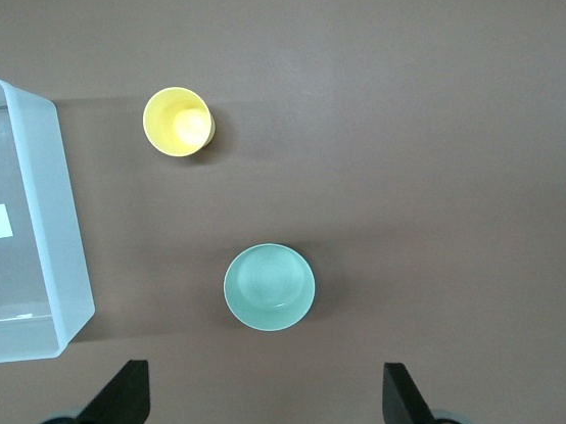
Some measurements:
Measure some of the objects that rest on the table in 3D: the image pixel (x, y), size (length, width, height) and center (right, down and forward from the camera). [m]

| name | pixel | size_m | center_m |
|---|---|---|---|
| yellow cup | [177, 122] | [0.075, 0.070, 0.062] | [-0.128, -0.110, 0.495] |
| teal bowl | [271, 286] | [0.119, 0.111, 0.033] | [-0.018, 0.103, 0.546] |

